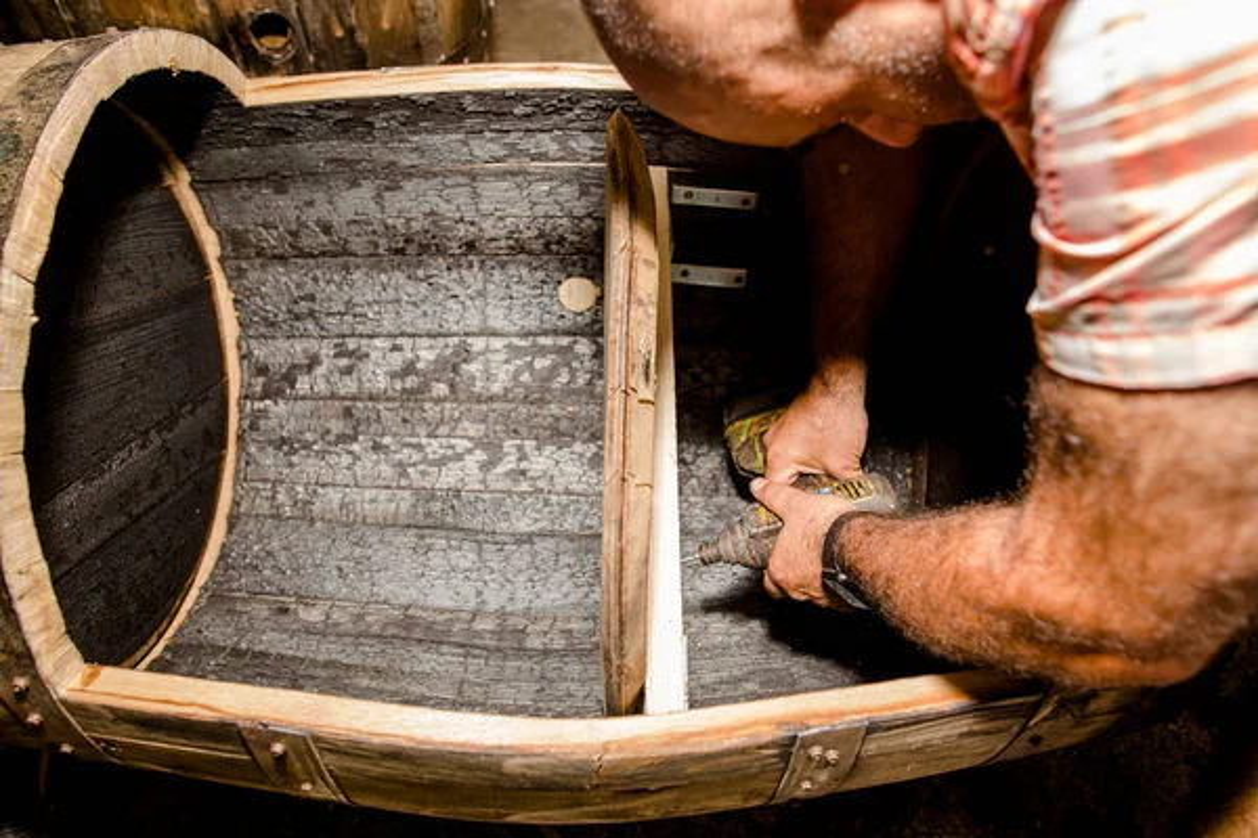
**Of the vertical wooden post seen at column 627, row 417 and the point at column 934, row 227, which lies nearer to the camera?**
The vertical wooden post seen at column 627, row 417.

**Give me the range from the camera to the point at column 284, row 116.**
108.2 cm.

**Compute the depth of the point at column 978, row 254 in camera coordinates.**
101.4 cm.

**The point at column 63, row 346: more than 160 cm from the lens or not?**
No.

